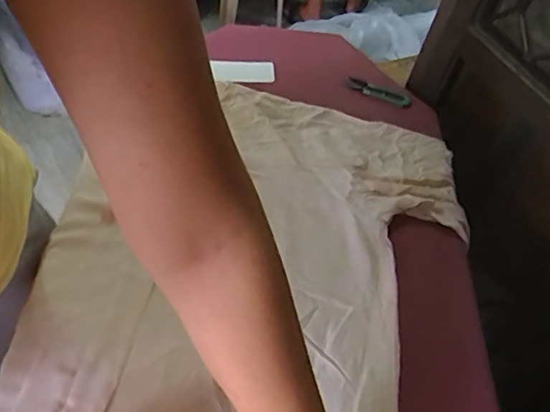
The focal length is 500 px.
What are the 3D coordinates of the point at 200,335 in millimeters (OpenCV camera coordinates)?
(-49, 85, 329)

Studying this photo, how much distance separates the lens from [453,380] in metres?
0.473

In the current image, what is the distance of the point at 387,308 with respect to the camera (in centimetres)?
51.7

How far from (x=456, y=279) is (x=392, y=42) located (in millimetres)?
1126

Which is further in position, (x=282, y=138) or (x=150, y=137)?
(x=282, y=138)

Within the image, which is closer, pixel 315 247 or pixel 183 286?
pixel 183 286

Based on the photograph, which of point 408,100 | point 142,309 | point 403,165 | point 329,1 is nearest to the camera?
point 142,309

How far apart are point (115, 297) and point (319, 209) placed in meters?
0.244

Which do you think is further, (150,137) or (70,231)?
(70,231)

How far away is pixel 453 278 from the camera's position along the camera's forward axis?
53.4 centimetres

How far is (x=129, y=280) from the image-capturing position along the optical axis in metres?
0.506

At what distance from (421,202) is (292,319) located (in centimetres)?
29.4

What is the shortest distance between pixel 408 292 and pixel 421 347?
0.059 meters

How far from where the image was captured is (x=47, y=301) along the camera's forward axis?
1.620 feet

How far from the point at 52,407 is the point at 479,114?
2.007 ft

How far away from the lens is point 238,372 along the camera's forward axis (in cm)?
33.0

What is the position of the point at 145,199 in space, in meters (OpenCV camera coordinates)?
(-0.073, -0.003, 0.280)

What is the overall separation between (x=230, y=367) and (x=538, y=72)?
472 mm

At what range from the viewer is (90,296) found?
0.495 meters

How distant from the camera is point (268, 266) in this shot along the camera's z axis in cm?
32.8

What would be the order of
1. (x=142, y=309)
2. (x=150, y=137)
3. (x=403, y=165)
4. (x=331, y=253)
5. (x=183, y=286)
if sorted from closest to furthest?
(x=150, y=137) < (x=183, y=286) < (x=142, y=309) < (x=331, y=253) < (x=403, y=165)

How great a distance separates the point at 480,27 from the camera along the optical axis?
2.033 ft

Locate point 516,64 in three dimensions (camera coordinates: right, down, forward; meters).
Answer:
(0.280, -0.164, 0.579)
